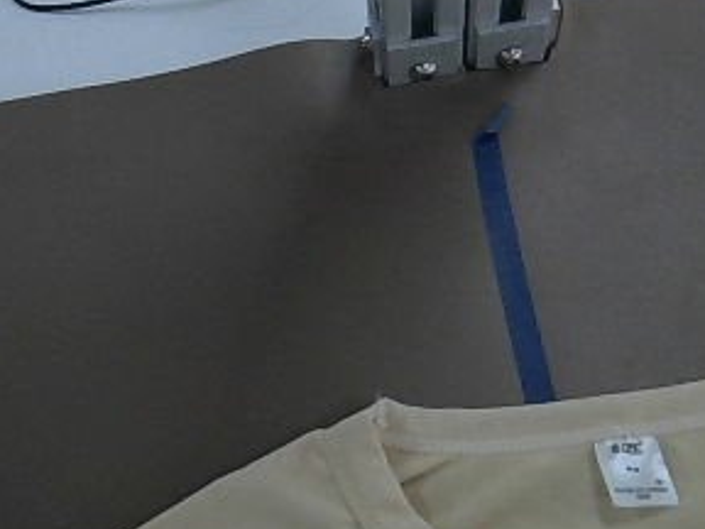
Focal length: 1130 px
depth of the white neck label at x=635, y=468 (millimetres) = 367
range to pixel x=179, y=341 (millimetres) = 403
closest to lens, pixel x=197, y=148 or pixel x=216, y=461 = pixel x=216, y=461
